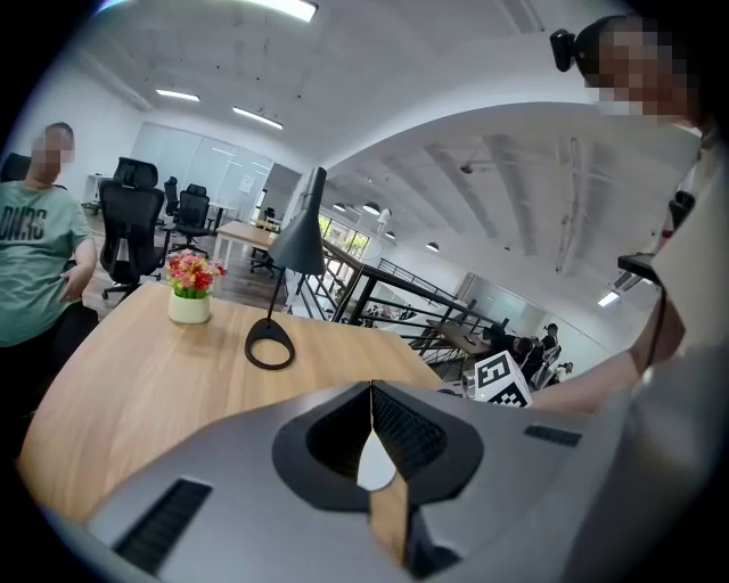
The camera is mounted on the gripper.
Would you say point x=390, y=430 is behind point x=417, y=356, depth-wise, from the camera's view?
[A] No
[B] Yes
[A] No
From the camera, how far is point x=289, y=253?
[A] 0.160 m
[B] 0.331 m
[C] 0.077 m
[B] 0.331 m
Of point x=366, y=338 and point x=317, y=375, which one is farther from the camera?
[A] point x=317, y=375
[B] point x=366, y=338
[B] point x=366, y=338
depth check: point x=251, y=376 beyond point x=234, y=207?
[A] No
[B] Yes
[A] No
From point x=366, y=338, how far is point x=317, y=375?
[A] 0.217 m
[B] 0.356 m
[B] 0.356 m
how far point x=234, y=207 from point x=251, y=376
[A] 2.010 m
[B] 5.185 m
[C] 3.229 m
[B] 5.185 m
